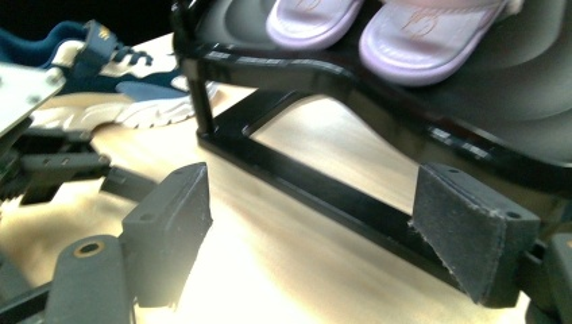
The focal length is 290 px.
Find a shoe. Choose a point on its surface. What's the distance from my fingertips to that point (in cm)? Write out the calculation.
Where the fingertips would meet: pixel (308, 178), depth: about 11.2 cm
Shoe: pixel (308, 23), depth: about 17.1 cm
Ahead = object depth - fingertip depth = 17.1 - 11.2 = 5.9 cm
Right of the fingertips: about 0.4 cm
Down from the fingertips: about -8.7 cm
Distance = sqrt(ahead^2 + right^2 + down^2) = sqrt(5.9^2 + 0.4^2 + (-8.7)^2) = 10.5 cm
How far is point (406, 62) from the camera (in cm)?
14.3
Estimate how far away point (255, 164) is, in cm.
24.4
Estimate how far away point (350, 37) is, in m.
0.169
